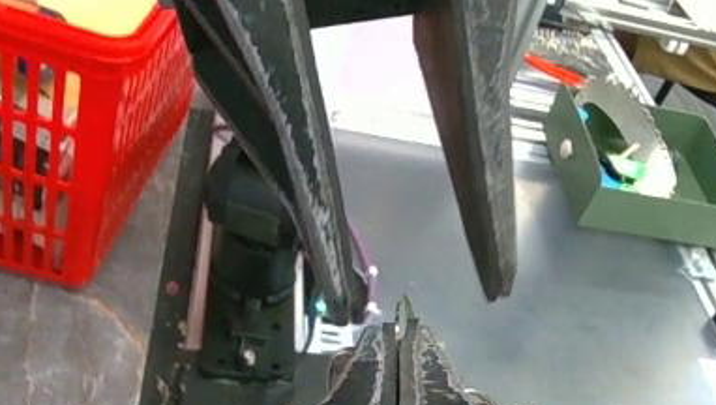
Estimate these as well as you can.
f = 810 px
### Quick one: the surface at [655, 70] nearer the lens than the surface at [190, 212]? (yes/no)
no

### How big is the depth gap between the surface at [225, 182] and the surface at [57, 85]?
About 0.079 m further away.

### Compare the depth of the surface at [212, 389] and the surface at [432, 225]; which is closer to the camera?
The surface at [212, 389] is the nearer one.

